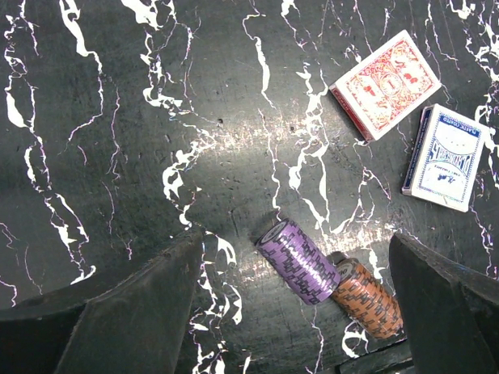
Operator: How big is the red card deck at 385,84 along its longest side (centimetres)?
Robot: 9.3 centimetres
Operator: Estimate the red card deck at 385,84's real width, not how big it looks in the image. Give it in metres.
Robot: 0.065 metres
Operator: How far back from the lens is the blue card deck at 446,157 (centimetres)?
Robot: 34.0 centimetres
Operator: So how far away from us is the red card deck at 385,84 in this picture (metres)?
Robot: 0.322 metres
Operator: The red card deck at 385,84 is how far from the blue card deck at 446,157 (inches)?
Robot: 3.7 inches
